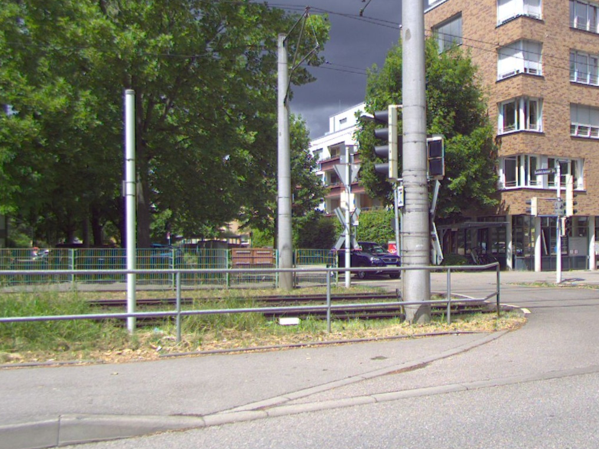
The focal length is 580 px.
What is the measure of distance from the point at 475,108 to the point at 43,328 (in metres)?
24.0

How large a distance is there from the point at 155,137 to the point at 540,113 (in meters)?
19.4

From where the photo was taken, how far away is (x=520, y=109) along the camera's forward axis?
93.0 ft

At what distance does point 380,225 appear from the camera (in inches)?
1536

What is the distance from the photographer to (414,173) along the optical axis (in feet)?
28.6

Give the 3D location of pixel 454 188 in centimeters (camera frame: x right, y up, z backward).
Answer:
(743, 164, -2708)

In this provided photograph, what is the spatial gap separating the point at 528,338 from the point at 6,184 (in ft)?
48.7

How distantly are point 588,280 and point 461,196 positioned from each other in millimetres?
10072

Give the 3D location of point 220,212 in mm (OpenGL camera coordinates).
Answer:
(-2601, 403, -19991)

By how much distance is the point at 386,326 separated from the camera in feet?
26.7

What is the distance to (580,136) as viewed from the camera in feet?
97.0

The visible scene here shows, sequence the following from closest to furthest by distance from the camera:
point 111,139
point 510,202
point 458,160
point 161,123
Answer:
point 111,139
point 161,123
point 458,160
point 510,202

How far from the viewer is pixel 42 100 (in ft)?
53.4

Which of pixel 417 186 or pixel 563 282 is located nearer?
pixel 417 186

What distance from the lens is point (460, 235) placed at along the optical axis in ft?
110

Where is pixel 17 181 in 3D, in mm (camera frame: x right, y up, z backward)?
(-7983, 1180, -17499)

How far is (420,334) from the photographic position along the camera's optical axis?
26.0 ft

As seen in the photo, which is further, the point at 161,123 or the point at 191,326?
the point at 161,123

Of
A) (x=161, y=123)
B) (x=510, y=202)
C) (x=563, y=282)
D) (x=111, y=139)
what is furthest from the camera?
(x=510, y=202)

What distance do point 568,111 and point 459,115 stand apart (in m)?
7.24

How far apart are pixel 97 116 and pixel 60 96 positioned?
2.36m

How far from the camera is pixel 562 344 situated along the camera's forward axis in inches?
282

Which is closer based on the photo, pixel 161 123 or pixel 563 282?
pixel 563 282
